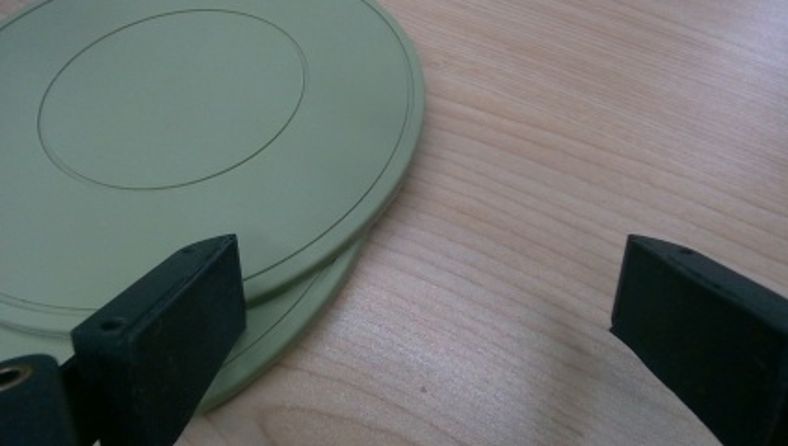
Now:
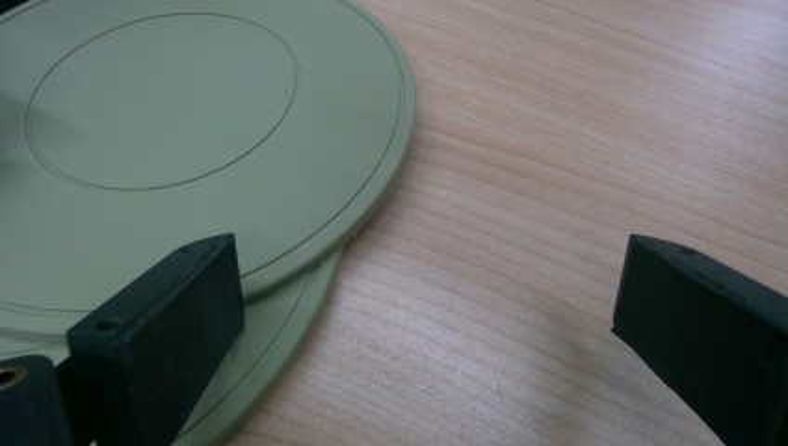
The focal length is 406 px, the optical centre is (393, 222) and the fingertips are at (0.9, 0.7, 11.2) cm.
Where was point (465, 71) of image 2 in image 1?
[492, 49]
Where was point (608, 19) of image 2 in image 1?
[635, 2]
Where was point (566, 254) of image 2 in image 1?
[585, 222]
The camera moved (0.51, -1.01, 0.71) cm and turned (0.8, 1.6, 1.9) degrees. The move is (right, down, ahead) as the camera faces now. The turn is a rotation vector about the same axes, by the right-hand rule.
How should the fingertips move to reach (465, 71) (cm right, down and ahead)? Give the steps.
Match in image 1: (492, 49)
Lens distortion: small
Without the rotation = (492, 49) rotated by (-0.8, -1.6, -1.9) degrees = (474, 54)
Disparity in y = 54 − 71 = -17 px
Pixels from centre = 54 − 222 = -168 px
Depth = (focal length × move down − pixels from centre × move ahead) ÷ disparity = (406 × (-1.01) − (-168) × 0.71) ÷ (-17) = (-410.06 − (-119.28)) ÷ (-17) = -290.78 ÷ (-17) = 17.1 cm
Right of the camera = (x − centre x) × depth ÷ focal length = (465 − 393) × 17.1 ÷ 406 = 3.0 cm
Down from the camera = (y − centre y) × depth ÷ focal length = (71 − 222) × 17.1 ÷ 406 = -6.4 cm
Offset = (right, down, depth) − fingertips = (3.0, -6.4, 17.1) − (0.9, 0.7, 11.2) = (2.1, -7.1, 5.9) cm
Would the fingertips close on that exact spot? no
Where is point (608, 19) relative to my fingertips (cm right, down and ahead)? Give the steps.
Match in image 1: (635, 2)
Lens distortion: small
Without the rotation = (635, 2) rotated by (-0.8, -1.6, -1.9) degrees = (611, 5)
Disparity in y = 5 − 19 = -14 px
Pixels from centre = 5 − 222 = -217 px
Depth = (focal length × move down − pixels from centre × move ahead) ÷ disparity = (406 × (-1.01) − (-217) × 0.71) ÷ (-14) = (-410.06 − (-154.07)) ÷ (-14) = -255.99 ÷ (-14) = 18.3 cm
Right of the camera ≈ 9.8 cm
Down from the camera ≈ -9.3 cm
Offset = (right, down, depth) − fingertips = (9.8, -9.3, 18.3) − (0.9, 0.7, 11.2) = (8.9, -10.0, 7.1) cm
Would the fingertips close on that exact spot? no
